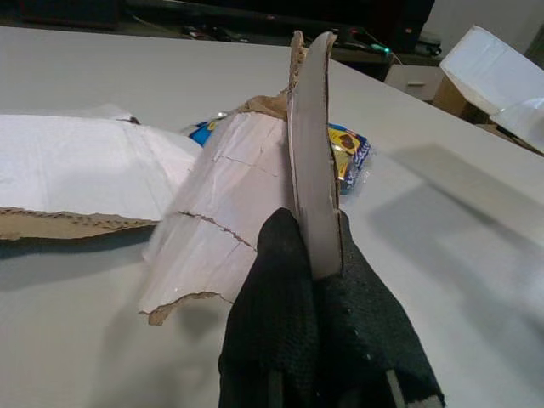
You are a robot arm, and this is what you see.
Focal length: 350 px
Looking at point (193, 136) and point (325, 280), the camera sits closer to point (325, 280).
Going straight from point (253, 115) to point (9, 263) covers 139 mm.
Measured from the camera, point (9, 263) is 168 mm away.
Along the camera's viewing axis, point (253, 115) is 145 mm out.
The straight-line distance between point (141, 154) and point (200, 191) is 126 mm.
